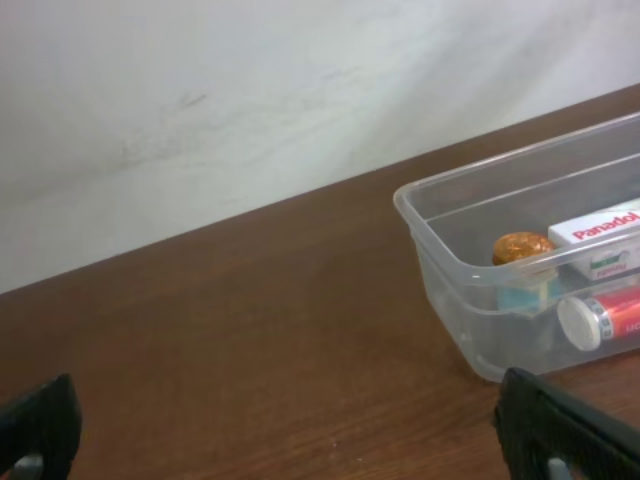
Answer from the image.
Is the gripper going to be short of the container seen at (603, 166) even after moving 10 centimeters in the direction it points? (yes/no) Yes
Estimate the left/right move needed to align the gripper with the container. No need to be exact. It's 25 centimeters to the right.
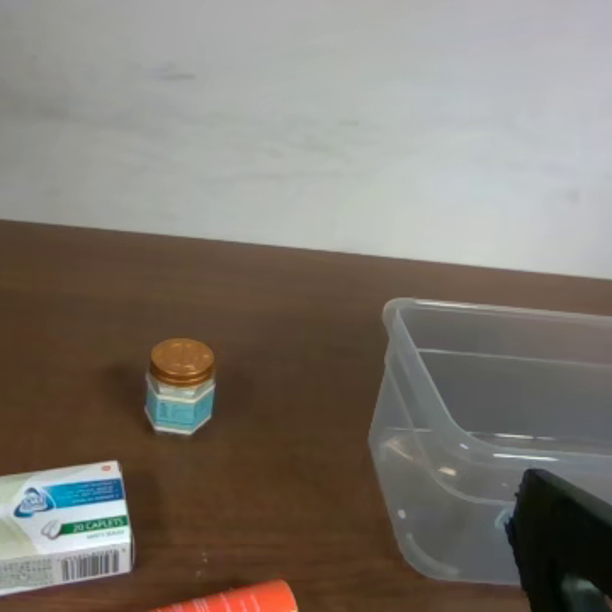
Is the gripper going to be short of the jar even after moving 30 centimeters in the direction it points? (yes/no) No
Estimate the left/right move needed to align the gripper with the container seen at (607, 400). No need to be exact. It's 24 centimeters to the right.
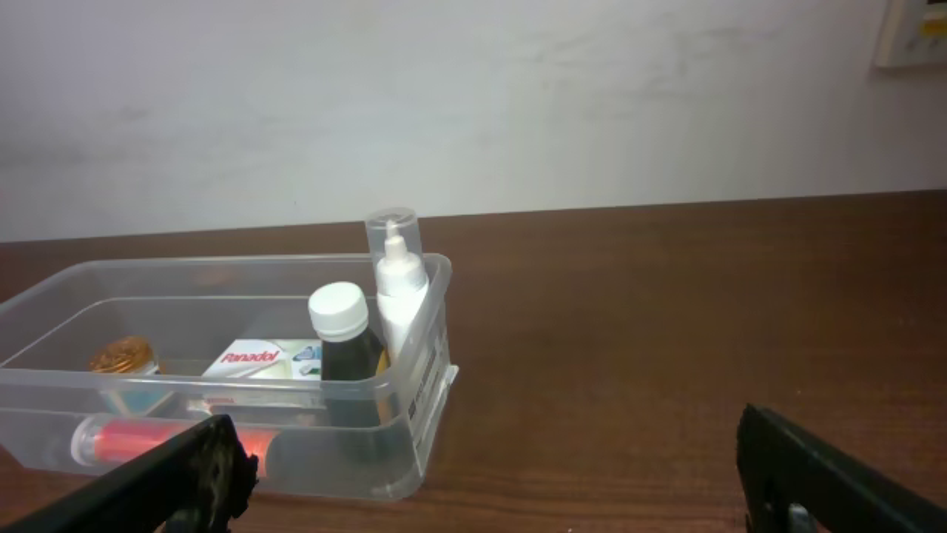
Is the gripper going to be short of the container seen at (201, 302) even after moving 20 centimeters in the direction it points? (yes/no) Yes
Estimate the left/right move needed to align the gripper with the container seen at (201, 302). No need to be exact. It's 23 centimeters to the left.
